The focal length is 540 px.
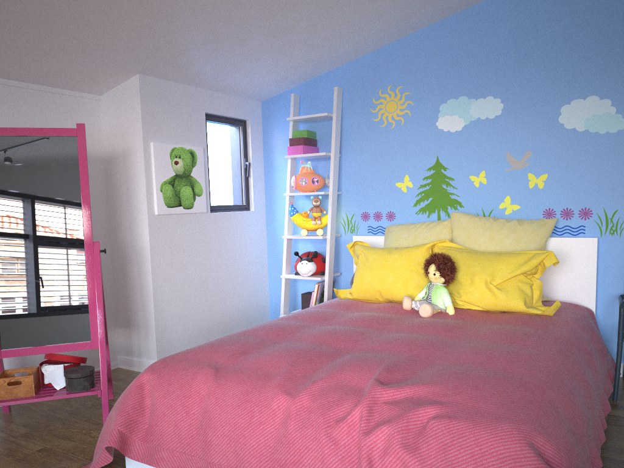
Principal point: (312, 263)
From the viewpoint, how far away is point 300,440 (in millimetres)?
1678

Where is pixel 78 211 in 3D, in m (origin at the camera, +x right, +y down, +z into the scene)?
(-1.18, -0.26, 2.72)

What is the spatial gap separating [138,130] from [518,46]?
2334 mm

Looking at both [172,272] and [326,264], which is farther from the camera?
[326,264]

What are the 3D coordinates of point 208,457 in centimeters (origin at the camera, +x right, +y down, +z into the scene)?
(-35, 66, 185)

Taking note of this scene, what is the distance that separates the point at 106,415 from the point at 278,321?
3.15 feet

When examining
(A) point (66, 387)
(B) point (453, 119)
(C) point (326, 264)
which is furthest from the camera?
(C) point (326, 264)

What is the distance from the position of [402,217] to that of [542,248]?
0.98m

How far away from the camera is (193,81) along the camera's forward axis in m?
3.51

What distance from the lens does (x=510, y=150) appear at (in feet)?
10.8

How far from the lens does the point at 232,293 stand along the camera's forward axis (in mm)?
4006

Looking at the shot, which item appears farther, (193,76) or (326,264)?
(326,264)

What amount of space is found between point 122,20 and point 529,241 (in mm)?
2410

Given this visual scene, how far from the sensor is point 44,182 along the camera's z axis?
2673 mm

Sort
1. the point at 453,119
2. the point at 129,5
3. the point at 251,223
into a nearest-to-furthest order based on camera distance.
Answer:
the point at 129,5, the point at 453,119, the point at 251,223

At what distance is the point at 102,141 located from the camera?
343 cm

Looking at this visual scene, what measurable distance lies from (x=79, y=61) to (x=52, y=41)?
258 millimetres

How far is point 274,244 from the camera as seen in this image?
4.31 m

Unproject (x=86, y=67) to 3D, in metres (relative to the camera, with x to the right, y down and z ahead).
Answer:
(-1.25, -1.08, 2.98)

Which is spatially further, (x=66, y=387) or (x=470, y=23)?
(x=470, y=23)

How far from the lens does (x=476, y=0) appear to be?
128 inches

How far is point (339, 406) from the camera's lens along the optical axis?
5.58ft

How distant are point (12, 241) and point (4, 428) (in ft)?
3.02
